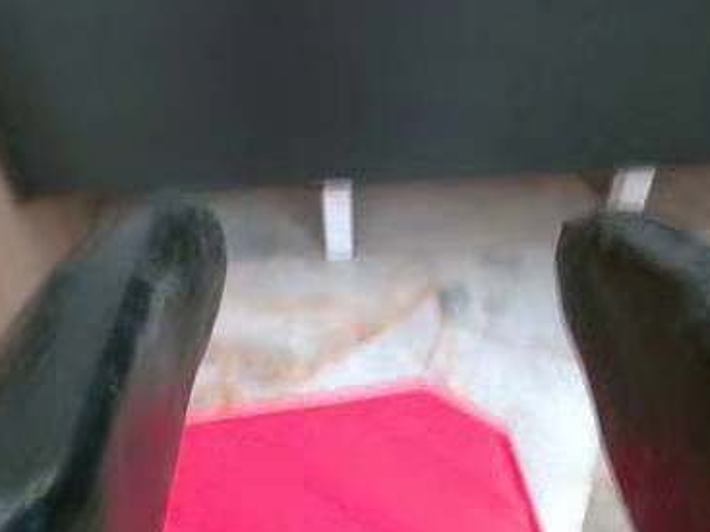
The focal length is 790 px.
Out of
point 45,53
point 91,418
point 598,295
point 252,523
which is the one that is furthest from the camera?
point 45,53

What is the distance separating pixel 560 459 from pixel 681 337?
92.0 cm

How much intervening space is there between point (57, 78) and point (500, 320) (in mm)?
644

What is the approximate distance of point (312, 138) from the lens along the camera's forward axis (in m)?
0.886

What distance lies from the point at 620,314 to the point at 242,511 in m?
0.342

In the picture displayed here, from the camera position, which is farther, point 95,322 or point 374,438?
point 374,438

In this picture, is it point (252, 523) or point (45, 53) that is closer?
point (252, 523)

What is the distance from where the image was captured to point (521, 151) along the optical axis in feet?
3.007

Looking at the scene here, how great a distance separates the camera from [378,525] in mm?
392

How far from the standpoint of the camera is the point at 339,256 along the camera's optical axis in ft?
3.785

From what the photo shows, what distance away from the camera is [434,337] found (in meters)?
1.067

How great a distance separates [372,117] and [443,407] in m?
0.493

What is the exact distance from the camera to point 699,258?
0.075 metres

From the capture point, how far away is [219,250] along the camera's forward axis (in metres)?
0.099

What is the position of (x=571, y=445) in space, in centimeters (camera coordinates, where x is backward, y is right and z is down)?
(-94.9, 26.0, 21.6)

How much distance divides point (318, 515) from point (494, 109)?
0.590m

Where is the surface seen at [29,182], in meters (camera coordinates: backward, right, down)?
(-0.903, -0.378, -0.097)

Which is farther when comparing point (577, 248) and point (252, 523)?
point (252, 523)

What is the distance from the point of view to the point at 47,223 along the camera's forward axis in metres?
0.999

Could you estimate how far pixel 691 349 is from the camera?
6.9 cm

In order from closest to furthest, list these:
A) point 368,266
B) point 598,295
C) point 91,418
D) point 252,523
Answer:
point 91,418 < point 598,295 < point 252,523 < point 368,266

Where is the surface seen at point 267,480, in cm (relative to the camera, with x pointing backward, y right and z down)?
(-40.6, -4.5, 10.9)
